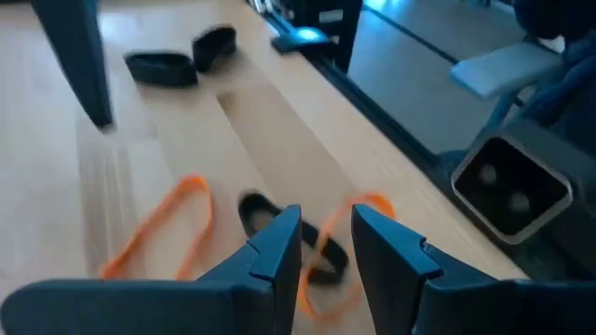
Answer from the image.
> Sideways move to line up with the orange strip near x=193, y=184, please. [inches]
2.8 in left
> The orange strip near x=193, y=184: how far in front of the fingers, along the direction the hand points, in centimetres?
about 6.2 cm
